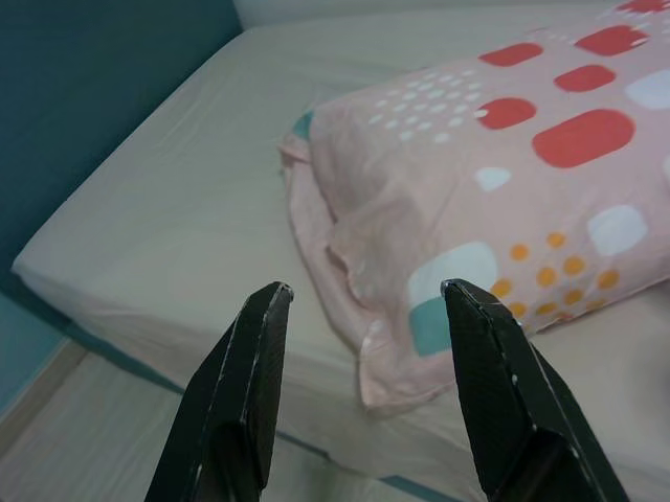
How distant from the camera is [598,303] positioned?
32.5 cm

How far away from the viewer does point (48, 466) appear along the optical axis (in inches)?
34.66

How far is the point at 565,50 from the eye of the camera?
42.2 cm

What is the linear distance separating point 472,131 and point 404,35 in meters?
0.59

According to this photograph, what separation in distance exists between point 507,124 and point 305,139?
25.6cm

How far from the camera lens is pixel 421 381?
12.86 inches

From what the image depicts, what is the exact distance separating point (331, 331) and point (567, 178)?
0.26 m

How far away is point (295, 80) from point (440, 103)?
0.50 m

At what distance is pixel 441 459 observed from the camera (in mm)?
415

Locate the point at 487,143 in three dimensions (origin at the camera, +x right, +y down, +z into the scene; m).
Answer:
(0.124, -0.090, 0.359)

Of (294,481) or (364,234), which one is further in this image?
(294,481)

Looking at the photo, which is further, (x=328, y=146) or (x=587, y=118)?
(x=328, y=146)

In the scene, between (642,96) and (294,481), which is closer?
(642,96)

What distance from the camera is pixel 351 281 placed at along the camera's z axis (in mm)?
409

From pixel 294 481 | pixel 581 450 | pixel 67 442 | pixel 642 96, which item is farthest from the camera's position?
pixel 67 442

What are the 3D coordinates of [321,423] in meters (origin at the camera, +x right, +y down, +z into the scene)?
(-0.022, 0.201, 0.496)

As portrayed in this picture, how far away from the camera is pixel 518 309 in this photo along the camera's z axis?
0.31 metres

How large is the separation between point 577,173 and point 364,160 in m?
0.18

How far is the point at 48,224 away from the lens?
29.15 inches

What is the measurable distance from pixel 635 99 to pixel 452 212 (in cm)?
17.8

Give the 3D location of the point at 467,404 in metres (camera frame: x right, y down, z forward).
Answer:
(0.028, 0.034, 0.093)

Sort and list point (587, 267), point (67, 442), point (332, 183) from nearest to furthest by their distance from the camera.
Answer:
point (587, 267), point (332, 183), point (67, 442)

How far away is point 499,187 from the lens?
0.33m
